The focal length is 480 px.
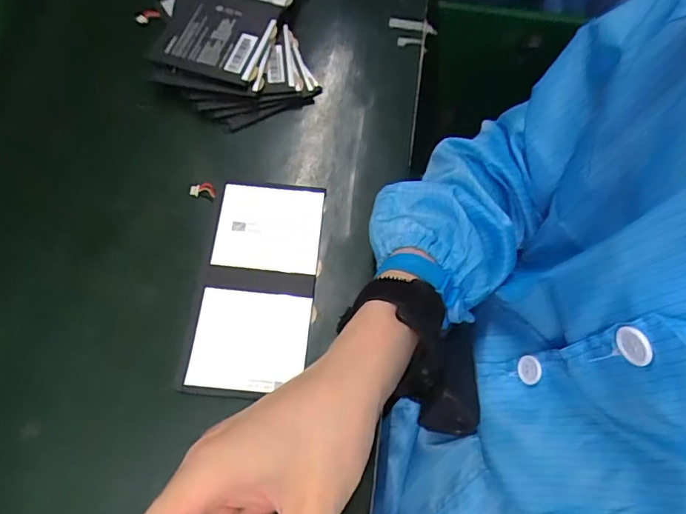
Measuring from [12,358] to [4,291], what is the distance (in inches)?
2.02

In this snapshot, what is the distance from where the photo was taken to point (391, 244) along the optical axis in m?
0.32

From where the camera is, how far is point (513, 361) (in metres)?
0.35

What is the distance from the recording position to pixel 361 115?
1.421 feet

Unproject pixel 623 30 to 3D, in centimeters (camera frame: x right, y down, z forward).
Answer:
(15.6, -12.6, 26.9)

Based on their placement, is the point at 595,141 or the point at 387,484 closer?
the point at 595,141

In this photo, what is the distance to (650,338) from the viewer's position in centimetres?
22.1

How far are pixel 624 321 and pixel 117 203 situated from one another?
35.7cm

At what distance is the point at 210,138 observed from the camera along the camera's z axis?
415mm

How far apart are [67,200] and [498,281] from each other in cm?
33.5

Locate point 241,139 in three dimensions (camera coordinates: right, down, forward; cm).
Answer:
(-8.8, -10.1, 41.9)

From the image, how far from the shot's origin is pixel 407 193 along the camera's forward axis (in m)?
0.35

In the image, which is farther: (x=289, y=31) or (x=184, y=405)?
(x=289, y=31)

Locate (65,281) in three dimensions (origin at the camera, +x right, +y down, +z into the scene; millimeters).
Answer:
(-203, 18, 355)

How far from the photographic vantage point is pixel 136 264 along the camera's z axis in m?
0.36

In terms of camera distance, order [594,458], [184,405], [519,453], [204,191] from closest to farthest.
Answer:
[594,458] < [519,453] < [184,405] < [204,191]

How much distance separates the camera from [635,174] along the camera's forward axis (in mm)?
272

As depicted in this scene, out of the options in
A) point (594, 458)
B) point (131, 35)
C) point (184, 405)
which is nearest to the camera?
point (594, 458)

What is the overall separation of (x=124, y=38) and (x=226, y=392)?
329 mm

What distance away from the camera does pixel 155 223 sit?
38.3 cm

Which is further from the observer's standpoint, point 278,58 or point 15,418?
point 278,58

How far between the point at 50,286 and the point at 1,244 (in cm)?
5.9

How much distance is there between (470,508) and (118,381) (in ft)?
0.95
